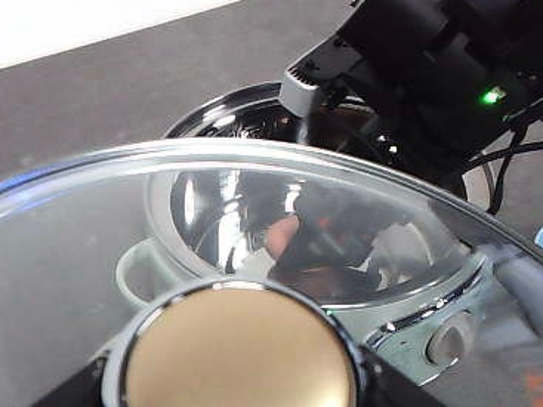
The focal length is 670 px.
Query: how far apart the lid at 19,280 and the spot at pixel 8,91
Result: I'd say 27.2 inches.
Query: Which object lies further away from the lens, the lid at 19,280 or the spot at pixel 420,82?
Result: I'd go with the spot at pixel 420,82.
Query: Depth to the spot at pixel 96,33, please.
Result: Depth: 34.5 inches.
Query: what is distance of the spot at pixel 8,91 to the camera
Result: It's 31.6 inches away.
